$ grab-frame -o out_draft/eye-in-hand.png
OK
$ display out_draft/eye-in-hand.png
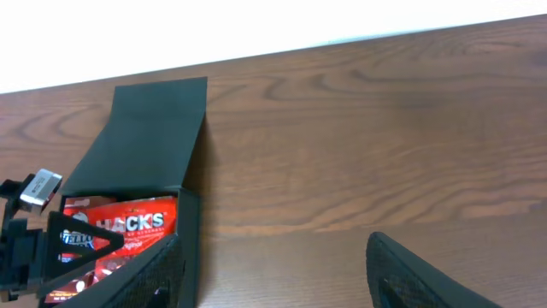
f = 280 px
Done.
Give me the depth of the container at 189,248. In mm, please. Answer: Roughly 425 millimeters from the viewpoint.
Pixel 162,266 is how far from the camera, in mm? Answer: It's roughly 78 millimeters from the lens.
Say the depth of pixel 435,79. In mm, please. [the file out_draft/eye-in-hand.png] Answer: Somewhere near 497 millimeters.
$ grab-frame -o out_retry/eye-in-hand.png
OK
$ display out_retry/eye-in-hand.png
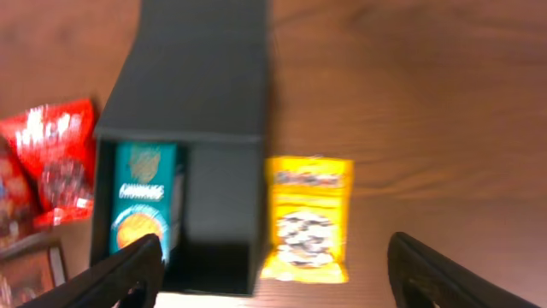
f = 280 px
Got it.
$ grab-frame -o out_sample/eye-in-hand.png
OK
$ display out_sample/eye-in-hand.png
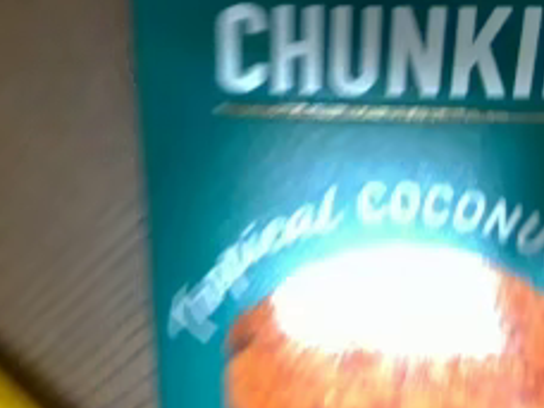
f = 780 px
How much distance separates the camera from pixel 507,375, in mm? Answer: Roughly 129 millimeters from the viewpoint.
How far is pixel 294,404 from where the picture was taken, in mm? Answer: That's 134 millimeters.
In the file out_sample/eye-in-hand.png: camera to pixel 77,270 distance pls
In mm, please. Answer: Pixel 77,270 sits about 171 millimeters away.
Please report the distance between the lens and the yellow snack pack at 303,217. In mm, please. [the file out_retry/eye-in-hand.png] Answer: 373 millimeters from the camera.
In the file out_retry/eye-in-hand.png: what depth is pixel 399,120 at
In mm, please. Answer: Approximately 402 millimeters.
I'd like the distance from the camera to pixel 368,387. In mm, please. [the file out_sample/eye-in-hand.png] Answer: 131 millimeters, roughly.
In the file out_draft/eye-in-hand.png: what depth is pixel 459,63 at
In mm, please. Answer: That's 501 millimeters.
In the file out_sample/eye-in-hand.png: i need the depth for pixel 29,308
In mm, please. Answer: 177 millimeters, roughly.
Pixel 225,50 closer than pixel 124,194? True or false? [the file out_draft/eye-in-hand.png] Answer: False.
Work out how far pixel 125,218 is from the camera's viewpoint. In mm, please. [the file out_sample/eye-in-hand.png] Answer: It's about 163 millimeters away.
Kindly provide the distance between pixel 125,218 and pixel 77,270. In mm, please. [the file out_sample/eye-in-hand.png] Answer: Best guess: 18 millimeters.
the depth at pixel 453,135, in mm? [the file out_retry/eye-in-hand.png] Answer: About 398 millimeters from the camera.
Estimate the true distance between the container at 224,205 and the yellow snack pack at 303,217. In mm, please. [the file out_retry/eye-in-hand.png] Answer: roughly 114 millimeters
